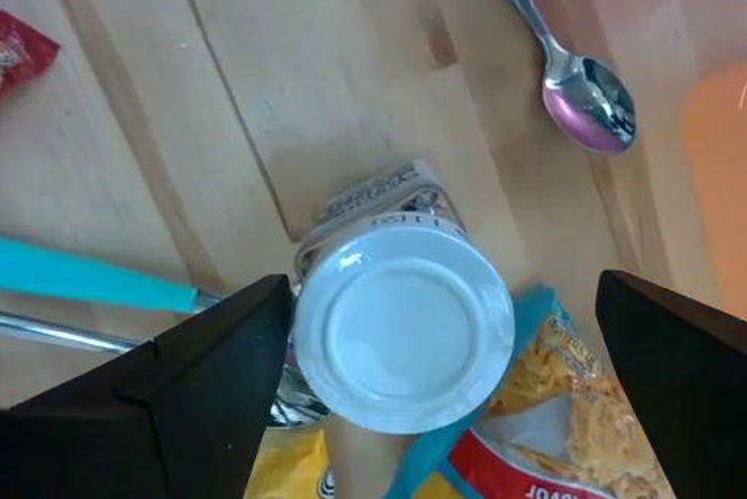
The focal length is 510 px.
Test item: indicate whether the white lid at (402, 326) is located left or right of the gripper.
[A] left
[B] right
[A] left
